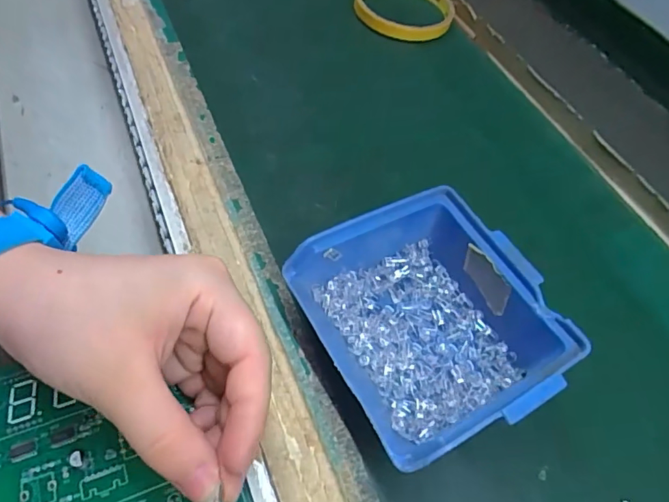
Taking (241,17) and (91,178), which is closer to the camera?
(91,178)

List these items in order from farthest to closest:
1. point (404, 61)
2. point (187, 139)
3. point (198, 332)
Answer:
point (404, 61) → point (187, 139) → point (198, 332)

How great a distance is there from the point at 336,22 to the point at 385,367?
288 millimetres

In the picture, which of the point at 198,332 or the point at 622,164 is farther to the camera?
the point at 622,164

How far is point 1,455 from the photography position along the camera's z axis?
0.676ft

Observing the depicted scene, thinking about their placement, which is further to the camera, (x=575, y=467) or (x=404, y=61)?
(x=404, y=61)

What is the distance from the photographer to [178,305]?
0.179 m

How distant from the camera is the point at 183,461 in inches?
6.70

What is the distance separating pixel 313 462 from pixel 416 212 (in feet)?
0.407

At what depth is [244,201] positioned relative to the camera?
0.924 ft

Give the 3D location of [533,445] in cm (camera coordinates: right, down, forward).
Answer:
(9.0, 8.8, 23.1)

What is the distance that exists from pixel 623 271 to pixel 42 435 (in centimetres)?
31.6

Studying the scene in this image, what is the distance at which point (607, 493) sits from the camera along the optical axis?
0.226 meters

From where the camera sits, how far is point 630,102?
0.309 meters

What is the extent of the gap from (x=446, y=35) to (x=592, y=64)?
0.126 metres

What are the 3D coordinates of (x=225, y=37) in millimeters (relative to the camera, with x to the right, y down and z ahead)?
(-82, -160, 364)

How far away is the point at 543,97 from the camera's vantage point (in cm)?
36.8

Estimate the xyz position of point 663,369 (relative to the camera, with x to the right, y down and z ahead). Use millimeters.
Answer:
(165, 60, 261)

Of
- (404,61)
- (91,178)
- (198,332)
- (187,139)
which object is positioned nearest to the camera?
(198,332)

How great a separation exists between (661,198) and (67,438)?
34.9cm

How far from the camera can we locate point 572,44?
32.8cm

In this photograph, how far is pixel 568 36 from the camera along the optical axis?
32.8cm
